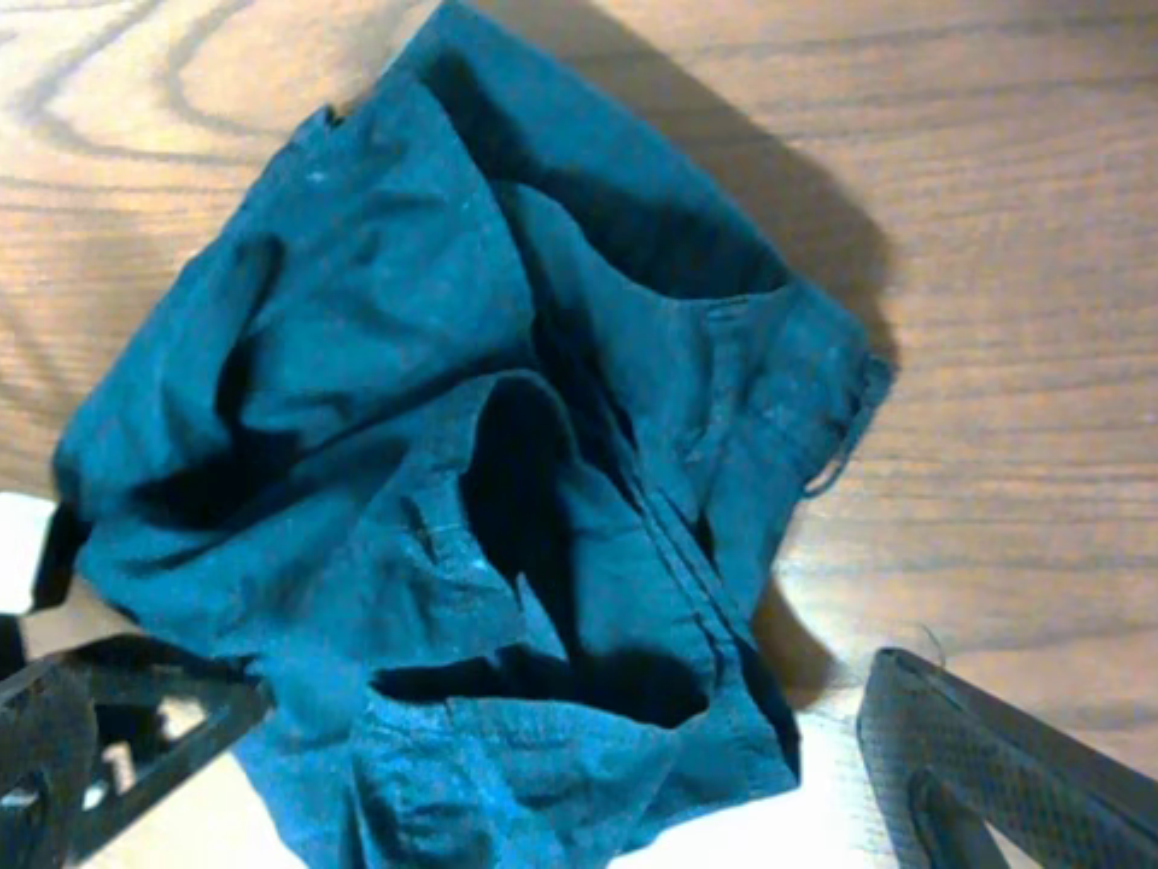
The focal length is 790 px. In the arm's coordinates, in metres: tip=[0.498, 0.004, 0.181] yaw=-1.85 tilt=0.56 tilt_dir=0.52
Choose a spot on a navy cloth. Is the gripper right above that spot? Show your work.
Navy cloth: at (459, 426)
Where the gripper would land: (690, 520)
Offset right in the picture ≈ -0.064 m
Offset up in the picture ≈ 0.028 m
Picture right, in the arm's axes = (cos(yaw), sin(yaw)) = (cos(-1.85), sin(-1.85)) = (-0.276, -0.961)
Picture up, in the arm's axes = (-sin(yaw), cos(yaw)) = (0.961, -0.276)
Move = offset right · picture right + offset up · picture up = -0.064 · (-0.276, -0.961) + 0.028 · (0.961, -0.276) = (0.045, 0.054) m
New position = tip + move = (0.498, 0.004) + (0.045, 0.054) = (0.543, 0.058) m
Distance to move = √(0.045² + 0.054²) = 0.070 m
Lined up (within 0.02 m)? 0.070 ≥ 0.02, so no
